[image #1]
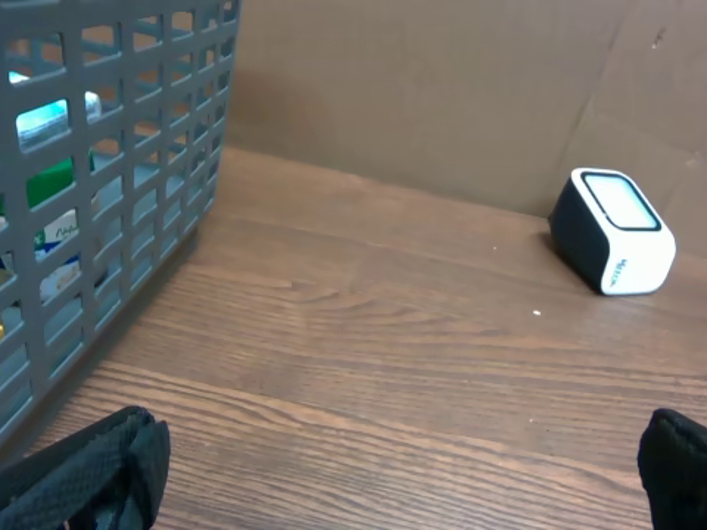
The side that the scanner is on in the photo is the right.
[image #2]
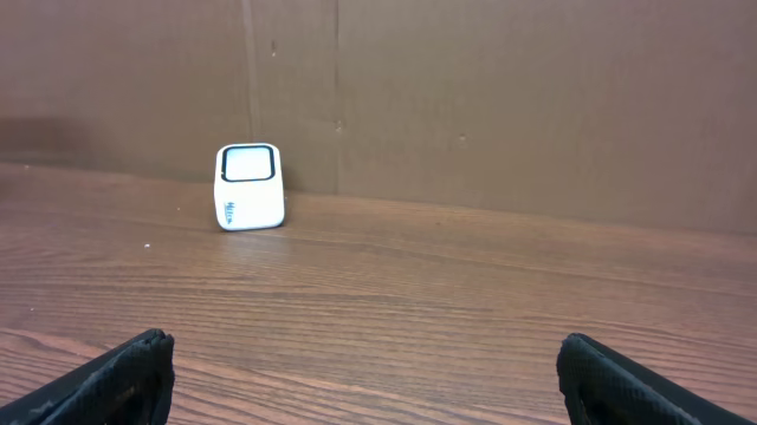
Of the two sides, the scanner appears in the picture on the left.
